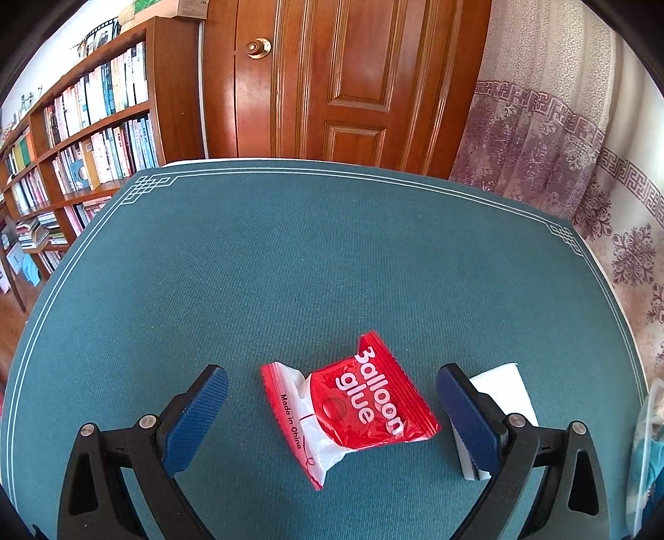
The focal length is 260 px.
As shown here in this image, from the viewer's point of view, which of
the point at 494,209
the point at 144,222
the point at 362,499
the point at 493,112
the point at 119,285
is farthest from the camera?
the point at 493,112

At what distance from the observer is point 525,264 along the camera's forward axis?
224 millimetres

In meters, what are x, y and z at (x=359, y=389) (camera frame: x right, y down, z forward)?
(0.012, 0.046, 0.114)

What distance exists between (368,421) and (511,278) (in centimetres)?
20.3

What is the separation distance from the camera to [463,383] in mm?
87

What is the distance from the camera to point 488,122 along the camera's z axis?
1.344 ft

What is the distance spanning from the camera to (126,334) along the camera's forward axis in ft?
0.46

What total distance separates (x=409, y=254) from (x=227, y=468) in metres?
0.20

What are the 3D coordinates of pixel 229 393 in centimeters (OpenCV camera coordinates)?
(-6.0, 5.8, 12.9)

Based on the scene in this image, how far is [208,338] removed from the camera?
0.15 meters

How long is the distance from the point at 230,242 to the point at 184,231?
5.6 centimetres

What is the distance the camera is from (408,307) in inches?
6.98

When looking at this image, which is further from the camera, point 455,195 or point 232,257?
point 455,195

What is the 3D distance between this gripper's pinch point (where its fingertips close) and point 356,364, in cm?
1.5

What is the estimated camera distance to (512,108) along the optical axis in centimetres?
31.8

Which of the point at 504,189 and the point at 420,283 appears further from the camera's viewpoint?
the point at 504,189

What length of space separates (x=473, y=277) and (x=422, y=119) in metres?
0.69

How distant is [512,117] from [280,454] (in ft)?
2.03

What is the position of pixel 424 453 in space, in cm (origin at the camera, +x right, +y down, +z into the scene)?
(5.1, 9.0, 11.6)

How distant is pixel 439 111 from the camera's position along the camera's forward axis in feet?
1.96

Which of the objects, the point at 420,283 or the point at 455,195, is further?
the point at 455,195

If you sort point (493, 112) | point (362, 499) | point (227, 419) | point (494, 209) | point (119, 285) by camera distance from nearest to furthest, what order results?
1. point (362, 499)
2. point (227, 419)
3. point (119, 285)
4. point (494, 209)
5. point (493, 112)

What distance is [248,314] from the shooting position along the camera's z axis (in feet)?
0.53

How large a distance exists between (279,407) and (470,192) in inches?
13.83

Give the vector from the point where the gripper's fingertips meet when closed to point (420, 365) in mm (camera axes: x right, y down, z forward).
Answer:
(55, 11, 20)

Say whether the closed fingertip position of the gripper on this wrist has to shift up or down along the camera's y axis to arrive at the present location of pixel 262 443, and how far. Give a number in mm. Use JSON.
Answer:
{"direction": "down", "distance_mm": 45}

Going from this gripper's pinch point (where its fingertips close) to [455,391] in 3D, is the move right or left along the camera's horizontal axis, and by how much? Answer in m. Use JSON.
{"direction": "right", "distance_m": 0.049}
